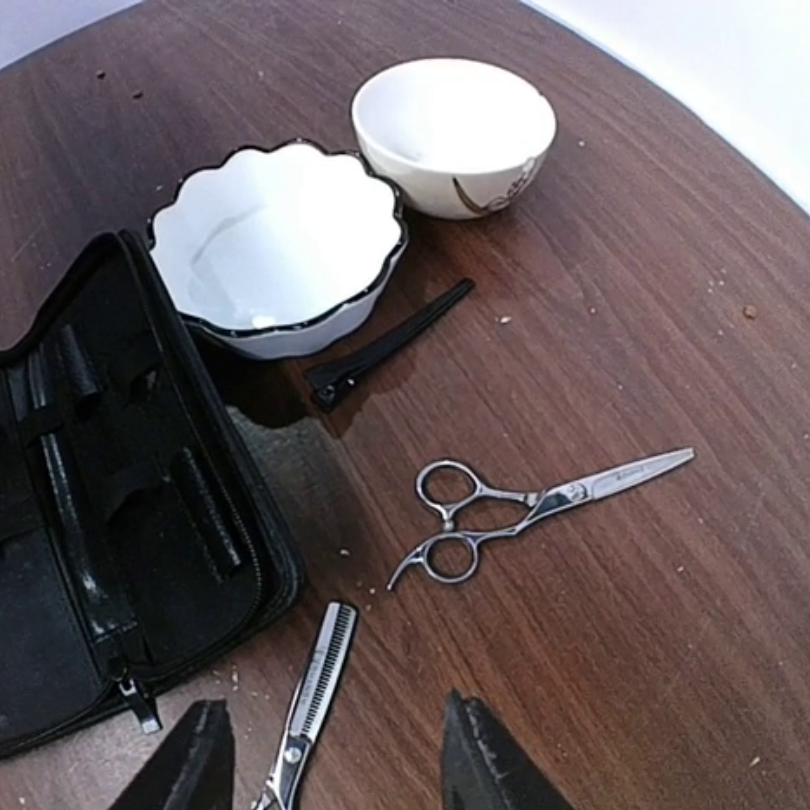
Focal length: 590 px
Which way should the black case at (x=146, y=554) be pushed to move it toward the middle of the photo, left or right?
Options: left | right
right
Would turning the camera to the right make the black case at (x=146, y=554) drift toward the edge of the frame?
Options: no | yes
yes
